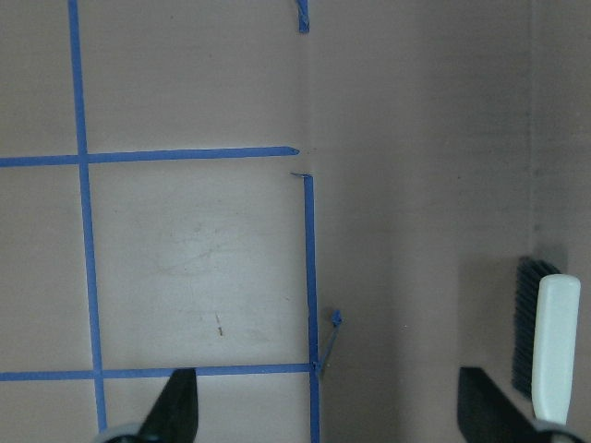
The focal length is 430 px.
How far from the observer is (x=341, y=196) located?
460mm

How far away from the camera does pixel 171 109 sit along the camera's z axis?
45.3 centimetres

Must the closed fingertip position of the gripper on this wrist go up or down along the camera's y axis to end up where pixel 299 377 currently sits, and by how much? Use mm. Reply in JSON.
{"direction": "down", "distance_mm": 114}

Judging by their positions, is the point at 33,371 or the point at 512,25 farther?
the point at 33,371

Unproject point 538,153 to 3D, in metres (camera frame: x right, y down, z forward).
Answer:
(0.256, -0.074, 0.455)

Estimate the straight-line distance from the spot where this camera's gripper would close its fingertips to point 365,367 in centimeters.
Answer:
33.6

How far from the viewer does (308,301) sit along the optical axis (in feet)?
1.537

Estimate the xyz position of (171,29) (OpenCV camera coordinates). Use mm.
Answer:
(-132, -202, 446)

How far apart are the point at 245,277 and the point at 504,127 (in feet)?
1.049

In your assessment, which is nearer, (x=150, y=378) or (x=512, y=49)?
(x=512, y=49)

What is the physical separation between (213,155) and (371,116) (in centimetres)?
17.3

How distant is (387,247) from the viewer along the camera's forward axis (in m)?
0.464

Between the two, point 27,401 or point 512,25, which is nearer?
point 512,25

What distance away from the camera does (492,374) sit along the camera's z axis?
1.556ft

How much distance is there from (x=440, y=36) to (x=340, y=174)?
0.177 meters

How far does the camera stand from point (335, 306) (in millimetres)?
469

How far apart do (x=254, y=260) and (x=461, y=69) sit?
0.978ft

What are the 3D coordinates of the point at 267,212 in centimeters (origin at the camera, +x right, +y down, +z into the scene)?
(-3.3, -1.1, 46.1)

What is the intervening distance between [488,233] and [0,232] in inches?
20.80

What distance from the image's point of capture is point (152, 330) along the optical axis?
47.2 centimetres

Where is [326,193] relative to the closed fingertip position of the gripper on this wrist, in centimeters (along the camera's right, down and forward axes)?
(1.8, -9.0, 29.9)

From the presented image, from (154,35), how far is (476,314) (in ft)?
1.495

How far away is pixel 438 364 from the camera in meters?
0.473

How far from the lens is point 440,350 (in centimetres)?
47.2

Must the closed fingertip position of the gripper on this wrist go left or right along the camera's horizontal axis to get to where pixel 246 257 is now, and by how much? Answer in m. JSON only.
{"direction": "left", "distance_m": 0.069}
